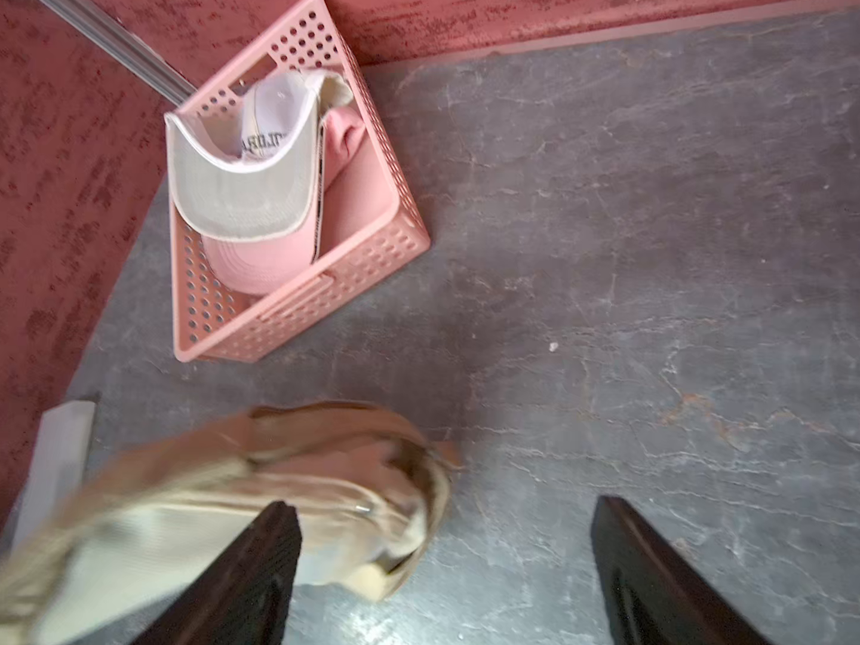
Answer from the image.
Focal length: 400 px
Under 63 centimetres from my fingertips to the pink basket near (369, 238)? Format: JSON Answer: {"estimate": true}
